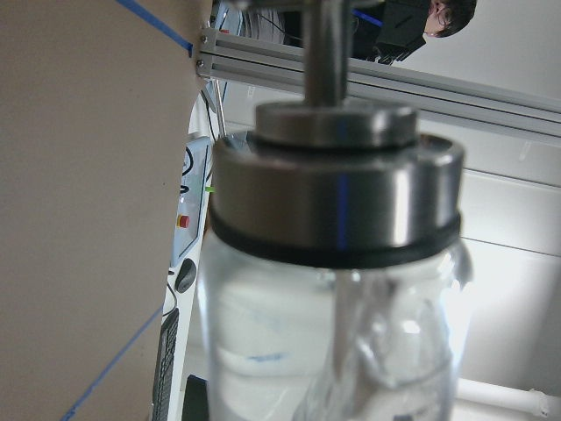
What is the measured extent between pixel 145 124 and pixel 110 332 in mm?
246

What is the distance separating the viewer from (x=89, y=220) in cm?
37.2

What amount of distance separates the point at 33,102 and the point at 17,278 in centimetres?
12.3

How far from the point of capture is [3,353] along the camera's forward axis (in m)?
0.286

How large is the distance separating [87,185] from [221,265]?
13.8 centimetres

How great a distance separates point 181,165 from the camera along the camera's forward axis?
0.625 metres

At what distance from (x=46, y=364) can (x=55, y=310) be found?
48 mm

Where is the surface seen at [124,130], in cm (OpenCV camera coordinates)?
(-15.7, -7.9, 40.5)

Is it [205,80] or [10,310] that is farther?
[205,80]

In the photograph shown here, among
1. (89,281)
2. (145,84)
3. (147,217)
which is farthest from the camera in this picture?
(147,217)

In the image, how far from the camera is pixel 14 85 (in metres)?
0.244

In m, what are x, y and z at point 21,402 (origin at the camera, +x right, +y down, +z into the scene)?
(-0.207, 0.154, 0.321)

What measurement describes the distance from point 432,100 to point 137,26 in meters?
0.391

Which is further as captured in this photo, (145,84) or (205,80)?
(205,80)

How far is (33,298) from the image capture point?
0.310 metres

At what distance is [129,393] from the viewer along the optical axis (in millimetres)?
593

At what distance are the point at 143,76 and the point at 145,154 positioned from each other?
0.297 ft

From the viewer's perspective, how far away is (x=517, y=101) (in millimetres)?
558

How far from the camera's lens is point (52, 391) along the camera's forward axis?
1.204 ft

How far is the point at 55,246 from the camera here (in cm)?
32.6

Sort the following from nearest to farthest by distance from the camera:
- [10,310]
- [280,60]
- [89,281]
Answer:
[10,310]
[89,281]
[280,60]

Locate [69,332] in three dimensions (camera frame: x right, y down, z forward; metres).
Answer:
(-0.198, 0.116, 0.378)

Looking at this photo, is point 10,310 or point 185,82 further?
point 185,82
